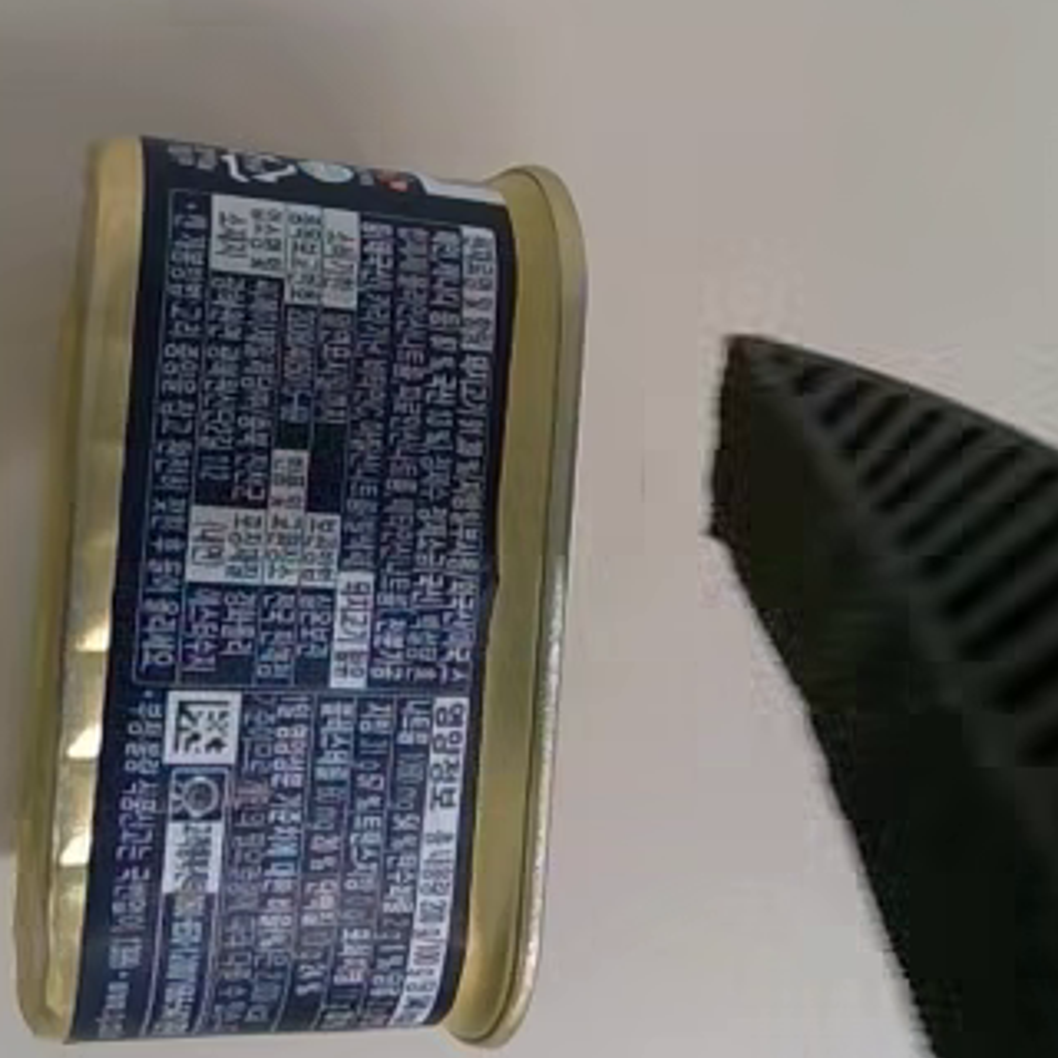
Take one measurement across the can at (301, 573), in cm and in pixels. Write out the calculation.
Physical span ~ 8.8 cm
Edges: (265, 1033), (333, 166)
Span in pixels = sqrt((333 - 265)**2 + (1033 - 166)**2) = 870 px
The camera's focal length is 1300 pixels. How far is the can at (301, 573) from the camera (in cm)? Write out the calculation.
Distance = focal length * physical span / span in pixels = 1300 * 8.8 / 870 = 13.1 cm
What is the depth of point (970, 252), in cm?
22.9
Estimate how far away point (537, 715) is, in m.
0.137
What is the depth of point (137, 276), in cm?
12.2
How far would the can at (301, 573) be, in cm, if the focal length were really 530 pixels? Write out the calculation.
Distance = focal length * physical span / span in pixels = 530 * 8.8 / 870 = 5.4 cm
